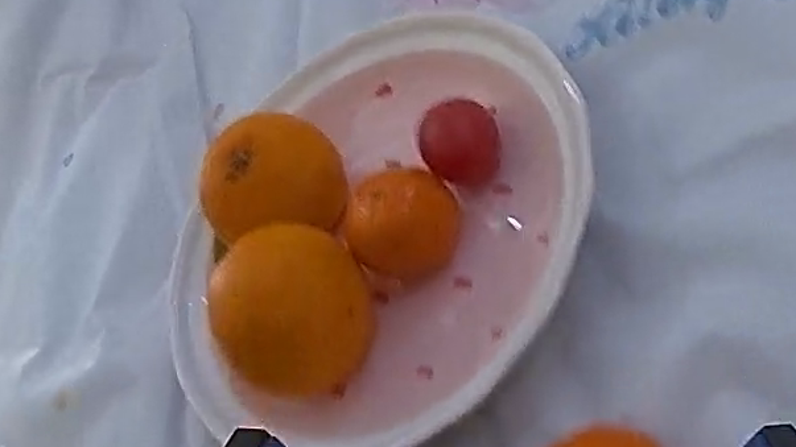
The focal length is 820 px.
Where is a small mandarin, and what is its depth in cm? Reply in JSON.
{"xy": [400, 222], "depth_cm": 29.1}
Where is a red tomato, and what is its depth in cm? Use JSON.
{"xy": [456, 143], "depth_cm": 30.7}
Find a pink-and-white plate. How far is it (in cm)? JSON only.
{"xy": [547, 199], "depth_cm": 29.5}
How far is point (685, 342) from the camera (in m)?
0.244
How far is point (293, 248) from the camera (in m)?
0.282
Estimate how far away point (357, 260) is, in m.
0.302
